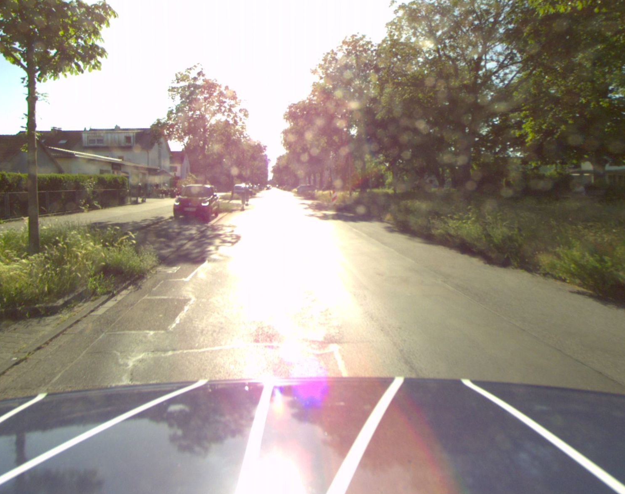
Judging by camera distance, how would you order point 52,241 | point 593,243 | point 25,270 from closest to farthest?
1. point 25,270
2. point 52,241
3. point 593,243

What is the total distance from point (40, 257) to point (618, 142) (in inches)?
952

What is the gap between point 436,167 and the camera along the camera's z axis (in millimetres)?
38358

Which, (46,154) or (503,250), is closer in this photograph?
(503,250)

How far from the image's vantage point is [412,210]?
44.3 feet

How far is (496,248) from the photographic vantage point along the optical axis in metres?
8.66

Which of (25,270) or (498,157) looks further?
(498,157)

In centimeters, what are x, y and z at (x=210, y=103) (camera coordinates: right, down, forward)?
(-618, -850, 2117)

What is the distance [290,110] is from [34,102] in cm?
2782

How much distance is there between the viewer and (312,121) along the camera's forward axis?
1208 inches

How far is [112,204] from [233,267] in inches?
688

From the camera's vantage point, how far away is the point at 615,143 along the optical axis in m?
18.9

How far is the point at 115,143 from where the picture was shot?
48971 mm

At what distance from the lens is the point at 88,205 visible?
60.7 ft

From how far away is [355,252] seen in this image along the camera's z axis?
9.26 meters

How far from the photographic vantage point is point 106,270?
609 cm

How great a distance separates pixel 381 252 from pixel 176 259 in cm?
486

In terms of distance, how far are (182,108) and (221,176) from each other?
57.1m

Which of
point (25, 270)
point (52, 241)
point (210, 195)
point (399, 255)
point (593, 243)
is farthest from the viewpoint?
point (210, 195)

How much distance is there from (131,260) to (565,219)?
34.4ft

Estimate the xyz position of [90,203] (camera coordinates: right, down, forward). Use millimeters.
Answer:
(-12110, -2284, 19347)

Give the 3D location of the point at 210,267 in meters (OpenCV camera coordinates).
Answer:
(-2.18, 0.41, 7.89)

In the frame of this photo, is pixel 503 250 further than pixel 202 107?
No
